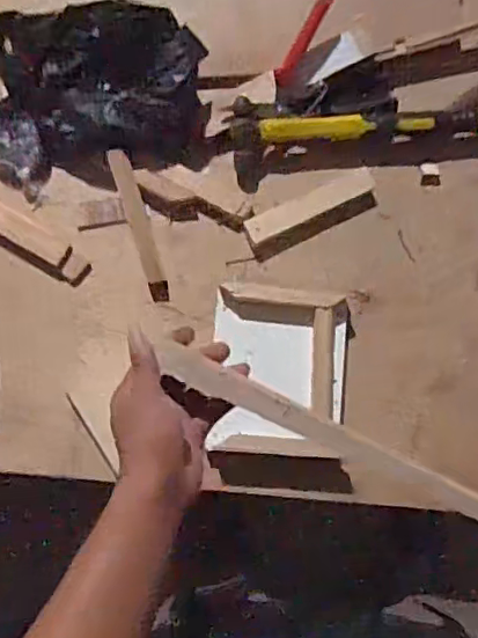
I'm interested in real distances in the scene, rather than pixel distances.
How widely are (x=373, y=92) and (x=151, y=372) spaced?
16.35 inches

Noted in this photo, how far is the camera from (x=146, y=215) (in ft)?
2.371

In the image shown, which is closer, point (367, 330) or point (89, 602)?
point (89, 602)

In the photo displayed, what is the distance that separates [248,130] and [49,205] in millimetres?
226

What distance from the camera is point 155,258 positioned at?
2.369ft

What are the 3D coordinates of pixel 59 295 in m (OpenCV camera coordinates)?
(-0.189, -0.021, 0.711)

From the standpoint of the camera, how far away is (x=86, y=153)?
2.356 feet

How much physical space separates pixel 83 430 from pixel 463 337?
427mm

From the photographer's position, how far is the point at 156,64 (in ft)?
2.341

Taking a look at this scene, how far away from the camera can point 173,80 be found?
715 mm

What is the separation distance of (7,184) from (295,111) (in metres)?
0.314

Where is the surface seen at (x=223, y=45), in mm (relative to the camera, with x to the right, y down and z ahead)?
(-14, -275, 711)

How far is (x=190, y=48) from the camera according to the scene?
2.326 ft

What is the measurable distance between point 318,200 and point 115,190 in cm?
21.7

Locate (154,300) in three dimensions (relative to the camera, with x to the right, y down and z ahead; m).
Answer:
(-0.089, -0.016, 0.716)

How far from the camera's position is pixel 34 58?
718mm

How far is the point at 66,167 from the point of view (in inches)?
28.34

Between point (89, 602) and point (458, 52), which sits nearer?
point (89, 602)

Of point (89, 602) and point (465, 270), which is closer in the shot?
point (89, 602)

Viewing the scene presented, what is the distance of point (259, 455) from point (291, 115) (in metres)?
0.365

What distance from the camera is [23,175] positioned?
72.0 cm
